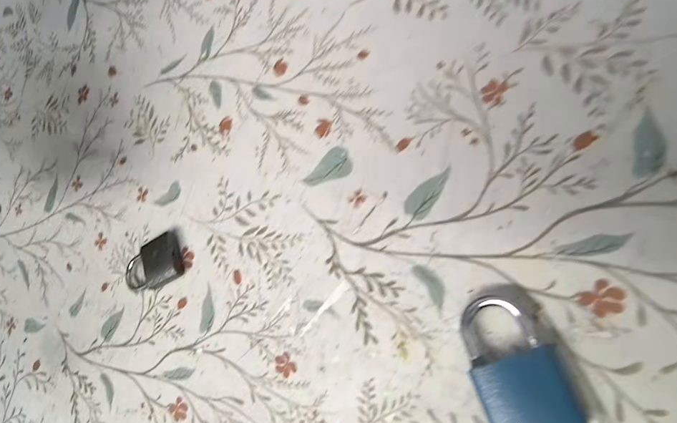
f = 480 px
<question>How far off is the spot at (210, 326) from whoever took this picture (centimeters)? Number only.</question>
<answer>31.0</answer>
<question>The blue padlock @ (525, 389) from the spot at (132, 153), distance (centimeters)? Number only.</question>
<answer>31.1</answer>
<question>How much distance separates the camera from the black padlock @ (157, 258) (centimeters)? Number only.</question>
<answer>32.6</answer>
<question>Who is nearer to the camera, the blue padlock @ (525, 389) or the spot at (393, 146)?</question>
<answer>blue padlock @ (525, 389)</answer>
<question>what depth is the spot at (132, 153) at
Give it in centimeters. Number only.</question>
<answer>37.1</answer>
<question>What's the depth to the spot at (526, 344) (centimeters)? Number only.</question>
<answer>23.8</answer>
